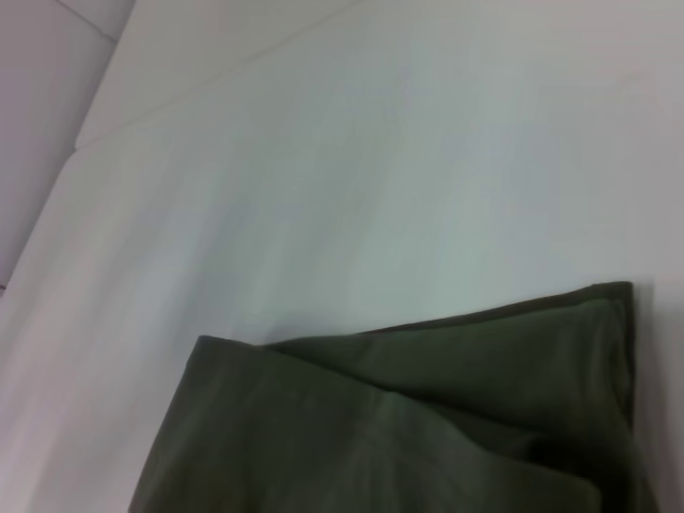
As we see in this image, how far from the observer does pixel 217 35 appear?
672mm

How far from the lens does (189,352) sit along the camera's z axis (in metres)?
0.434

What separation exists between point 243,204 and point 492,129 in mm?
212

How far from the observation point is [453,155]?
335mm

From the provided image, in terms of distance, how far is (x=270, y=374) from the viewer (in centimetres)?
32.3

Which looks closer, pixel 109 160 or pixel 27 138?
pixel 109 160

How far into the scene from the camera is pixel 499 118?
32.3 centimetres

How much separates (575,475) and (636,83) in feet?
0.536

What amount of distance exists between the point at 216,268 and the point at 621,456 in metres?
0.313

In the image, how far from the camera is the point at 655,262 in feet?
0.771

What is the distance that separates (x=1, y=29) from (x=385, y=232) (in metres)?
0.753

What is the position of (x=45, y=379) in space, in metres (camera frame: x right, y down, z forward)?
(-0.274, 0.109, 0.593)

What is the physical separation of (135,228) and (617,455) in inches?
19.34

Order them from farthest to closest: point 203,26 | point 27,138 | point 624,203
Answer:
point 27,138 > point 203,26 > point 624,203

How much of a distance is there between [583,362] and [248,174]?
32.3 cm

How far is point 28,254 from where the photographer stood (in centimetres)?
81.5

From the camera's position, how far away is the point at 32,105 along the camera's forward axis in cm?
87.8

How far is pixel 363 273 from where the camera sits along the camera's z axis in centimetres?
34.4

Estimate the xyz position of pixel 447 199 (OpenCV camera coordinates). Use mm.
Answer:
(50, -30, 324)

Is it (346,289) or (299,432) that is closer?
(299,432)

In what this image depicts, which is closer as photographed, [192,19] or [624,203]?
[624,203]

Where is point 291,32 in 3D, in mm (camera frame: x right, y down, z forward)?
(-48, -190, 545)

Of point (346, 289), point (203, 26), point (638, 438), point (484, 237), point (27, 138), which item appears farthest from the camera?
point (27, 138)
